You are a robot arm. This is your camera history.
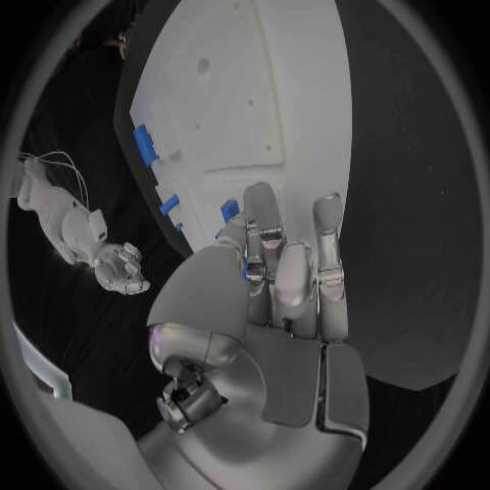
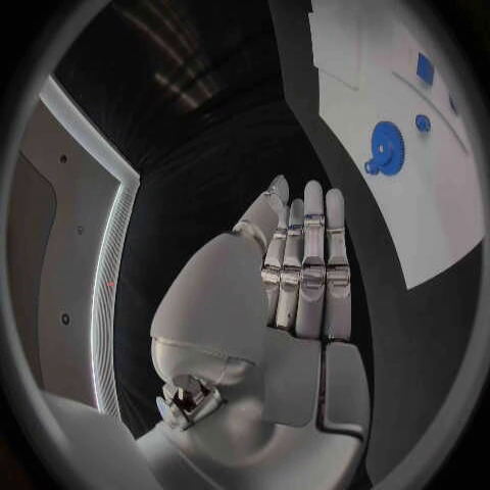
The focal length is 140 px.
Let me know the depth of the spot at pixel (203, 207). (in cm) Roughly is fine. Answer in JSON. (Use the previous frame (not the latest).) {"value_cm": 22}
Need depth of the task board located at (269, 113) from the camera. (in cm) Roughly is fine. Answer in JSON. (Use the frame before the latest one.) {"value_cm": 8}
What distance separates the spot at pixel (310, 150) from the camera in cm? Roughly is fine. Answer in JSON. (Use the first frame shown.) {"value_cm": 9}
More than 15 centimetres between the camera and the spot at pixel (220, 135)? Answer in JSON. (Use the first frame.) {"value": false}
